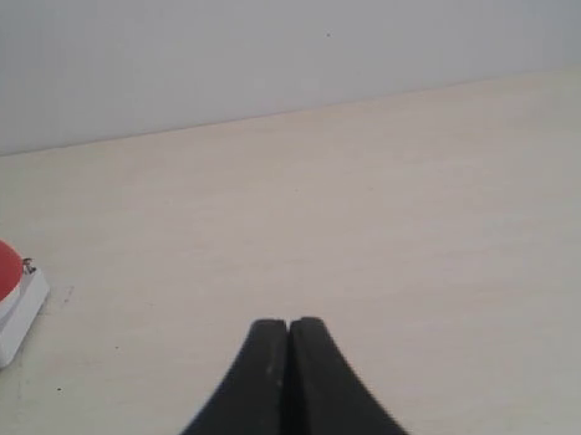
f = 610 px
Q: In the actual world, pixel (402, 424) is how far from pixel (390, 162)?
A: About 28.5 cm
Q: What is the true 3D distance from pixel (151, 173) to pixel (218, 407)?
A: About 53.5 cm
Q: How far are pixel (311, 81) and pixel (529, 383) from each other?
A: About 42.1 cm
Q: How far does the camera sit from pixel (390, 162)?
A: About 56.2 cm
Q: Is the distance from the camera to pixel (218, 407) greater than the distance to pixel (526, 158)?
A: No
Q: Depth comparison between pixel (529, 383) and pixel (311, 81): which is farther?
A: Pixel (311, 81)
